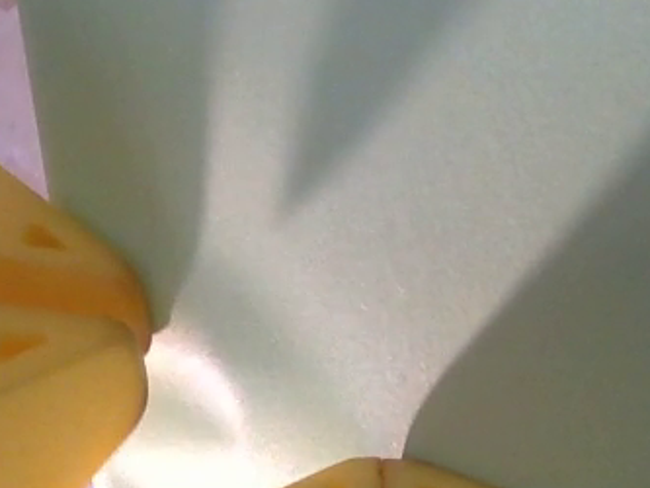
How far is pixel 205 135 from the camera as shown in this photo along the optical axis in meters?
0.101

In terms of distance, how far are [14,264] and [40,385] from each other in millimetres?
18

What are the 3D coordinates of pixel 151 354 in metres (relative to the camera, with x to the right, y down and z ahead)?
(-0.028, 0.018, 0.128)

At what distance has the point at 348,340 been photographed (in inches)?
3.60

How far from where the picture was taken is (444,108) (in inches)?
2.81

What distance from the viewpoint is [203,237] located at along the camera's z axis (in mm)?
108

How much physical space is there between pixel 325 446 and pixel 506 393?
33 millimetres

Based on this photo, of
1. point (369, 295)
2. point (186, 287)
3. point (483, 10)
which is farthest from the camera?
point (186, 287)

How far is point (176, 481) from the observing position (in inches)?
5.35

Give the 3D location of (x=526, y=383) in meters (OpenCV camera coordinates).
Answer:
(0.020, 0.013, 0.074)

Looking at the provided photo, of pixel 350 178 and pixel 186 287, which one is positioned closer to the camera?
pixel 350 178

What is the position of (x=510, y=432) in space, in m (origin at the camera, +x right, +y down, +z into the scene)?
(0.019, 0.019, 0.077)

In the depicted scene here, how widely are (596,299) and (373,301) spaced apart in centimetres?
2.8

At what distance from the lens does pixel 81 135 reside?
0.126m

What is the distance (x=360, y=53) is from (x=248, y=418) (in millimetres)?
58

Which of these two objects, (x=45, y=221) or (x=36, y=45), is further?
(x=36, y=45)

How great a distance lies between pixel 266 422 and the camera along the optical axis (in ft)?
0.359

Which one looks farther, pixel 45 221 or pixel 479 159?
pixel 45 221

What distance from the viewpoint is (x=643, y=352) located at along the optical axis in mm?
64

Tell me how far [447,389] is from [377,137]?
2.8 cm

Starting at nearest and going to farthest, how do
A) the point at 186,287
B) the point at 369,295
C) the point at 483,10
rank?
the point at 483,10 < the point at 369,295 < the point at 186,287

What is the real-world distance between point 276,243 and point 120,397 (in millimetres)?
26

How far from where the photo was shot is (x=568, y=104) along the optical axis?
0.062 metres
